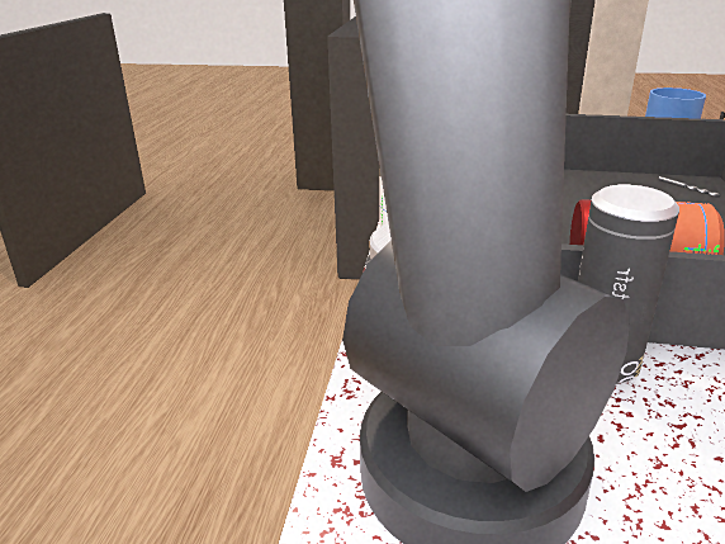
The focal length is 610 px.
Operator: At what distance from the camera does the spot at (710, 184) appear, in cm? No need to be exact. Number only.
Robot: 75
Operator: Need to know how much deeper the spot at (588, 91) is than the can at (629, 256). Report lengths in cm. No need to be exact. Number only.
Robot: 221
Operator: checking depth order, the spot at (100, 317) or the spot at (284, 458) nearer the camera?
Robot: spot at (284, 458)
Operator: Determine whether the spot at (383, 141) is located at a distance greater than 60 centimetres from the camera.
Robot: No.
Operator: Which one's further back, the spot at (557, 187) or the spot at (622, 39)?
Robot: spot at (622, 39)
